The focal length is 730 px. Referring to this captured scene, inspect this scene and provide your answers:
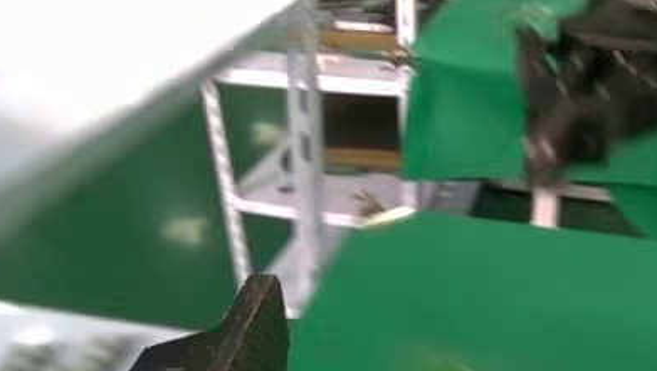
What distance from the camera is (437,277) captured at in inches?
28.46

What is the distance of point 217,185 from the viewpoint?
2.857 metres

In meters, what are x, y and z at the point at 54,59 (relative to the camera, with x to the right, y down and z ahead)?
(-0.159, -0.074, 0.479)

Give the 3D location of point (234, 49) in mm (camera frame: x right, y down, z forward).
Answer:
(-60, -91, 523)

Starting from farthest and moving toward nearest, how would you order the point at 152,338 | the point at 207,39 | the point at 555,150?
the point at 152,338
the point at 207,39
the point at 555,150

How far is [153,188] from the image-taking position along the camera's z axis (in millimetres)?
2844

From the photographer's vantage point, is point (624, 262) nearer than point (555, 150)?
No

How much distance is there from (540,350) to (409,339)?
4.60 inches

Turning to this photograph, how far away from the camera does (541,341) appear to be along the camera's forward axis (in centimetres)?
62.5

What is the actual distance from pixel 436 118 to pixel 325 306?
80.1 centimetres

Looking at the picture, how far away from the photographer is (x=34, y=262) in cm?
246.7

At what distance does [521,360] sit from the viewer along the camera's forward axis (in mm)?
607

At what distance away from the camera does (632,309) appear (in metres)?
0.653

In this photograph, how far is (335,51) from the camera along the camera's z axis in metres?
1.775

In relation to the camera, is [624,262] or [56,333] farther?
[56,333]

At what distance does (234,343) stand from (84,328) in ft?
2.653

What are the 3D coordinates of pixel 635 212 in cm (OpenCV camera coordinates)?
(62.3, 5.2, 140.8)

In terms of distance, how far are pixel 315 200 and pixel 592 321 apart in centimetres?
28.9

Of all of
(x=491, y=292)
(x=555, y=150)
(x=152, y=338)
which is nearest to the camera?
(x=555, y=150)

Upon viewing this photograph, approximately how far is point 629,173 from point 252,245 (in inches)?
51.74

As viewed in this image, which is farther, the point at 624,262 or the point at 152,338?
the point at 152,338

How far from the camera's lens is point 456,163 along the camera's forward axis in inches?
56.98

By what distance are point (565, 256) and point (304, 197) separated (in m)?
0.276
